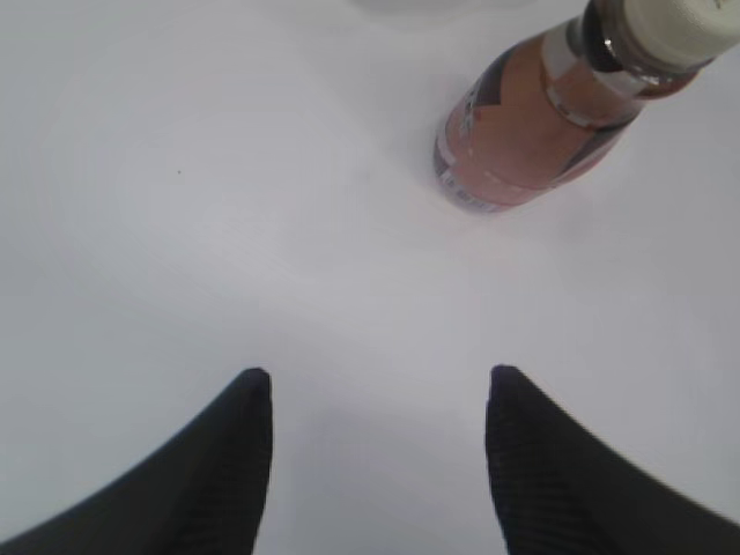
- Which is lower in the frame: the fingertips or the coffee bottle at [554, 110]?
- the fingertips
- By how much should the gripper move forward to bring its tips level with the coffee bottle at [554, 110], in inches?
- 3.4 inches
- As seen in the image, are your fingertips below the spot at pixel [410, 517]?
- no
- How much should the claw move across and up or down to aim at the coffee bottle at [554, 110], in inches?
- 2.2 inches right, 2.0 inches up
